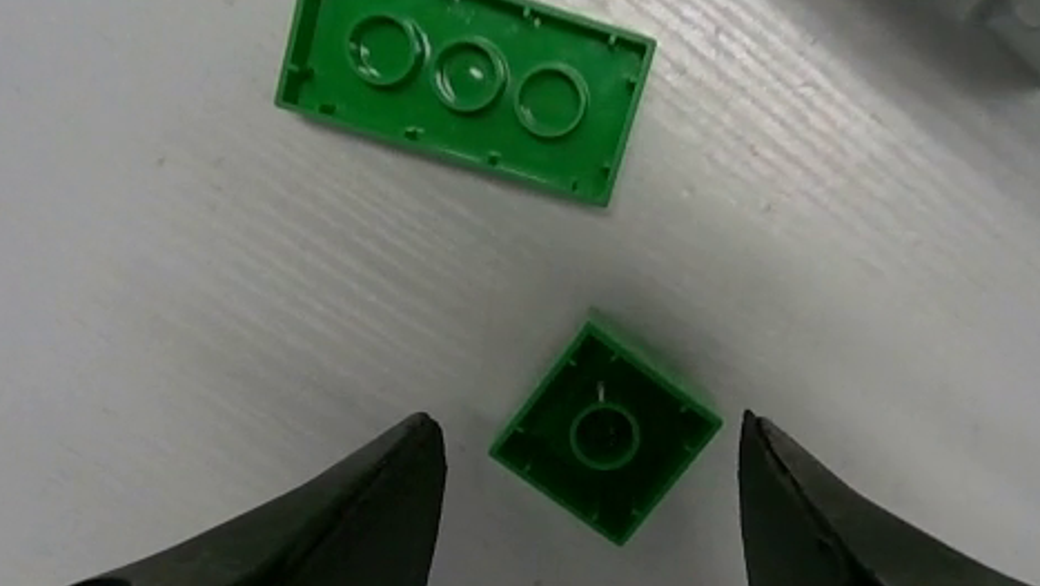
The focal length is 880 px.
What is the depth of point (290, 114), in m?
0.171
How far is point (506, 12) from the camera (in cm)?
15.9
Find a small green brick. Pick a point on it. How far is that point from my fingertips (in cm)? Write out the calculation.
Where the fingertips would meet: at (589, 437), depth ≈ 14.9 cm
Small green brick: at (609, 428), depth ≈ 16.7 cm
Ahead = object depth − fingertip depth = 16.7 − 14.9 = 1.8 cm
Right of the fingertips ≈ 0.3 cm
Down from the fingertips ≈ 0.0 cm
Total distance = √(ahead² + right² + down²) = √(1.8² + 0.3² + 0.0²) = 1.8 cm
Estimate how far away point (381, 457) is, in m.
0.122
